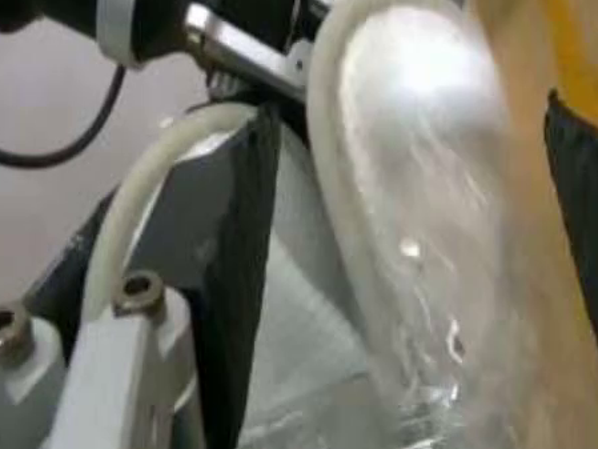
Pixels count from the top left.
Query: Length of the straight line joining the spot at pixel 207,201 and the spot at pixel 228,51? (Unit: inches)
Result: Around 5.3 inches
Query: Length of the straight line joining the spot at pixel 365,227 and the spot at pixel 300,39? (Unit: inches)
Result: Around 3.0 inches
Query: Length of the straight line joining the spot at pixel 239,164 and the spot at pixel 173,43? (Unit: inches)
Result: Around 6.3 inches
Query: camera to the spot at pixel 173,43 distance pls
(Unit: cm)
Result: Around 25.9 centimeters
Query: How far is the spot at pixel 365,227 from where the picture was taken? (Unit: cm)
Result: Around 19.1 centimeters
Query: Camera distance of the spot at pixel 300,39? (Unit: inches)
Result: Around 9.6 inches
